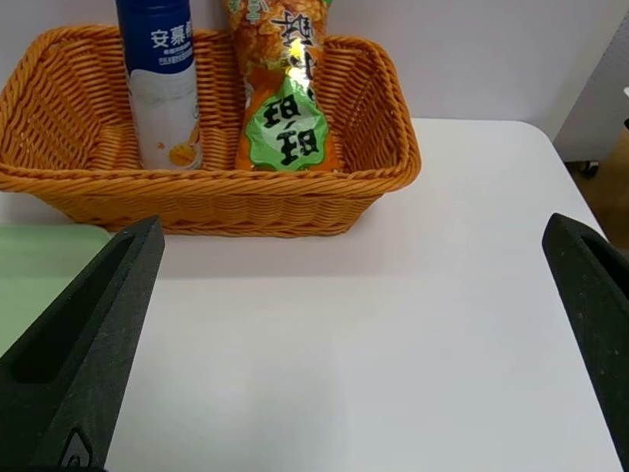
(1) Which has the larger distance to the camera, the snack bag at pixel [284, 71] or the surface at [427, 119]? Not visible? Then just say unknown.
Solution: The surface at [427, 119]
(2) Depth to the surface at [349, 259], please. I need it in centimeters.
Solution: About 39.7 cm
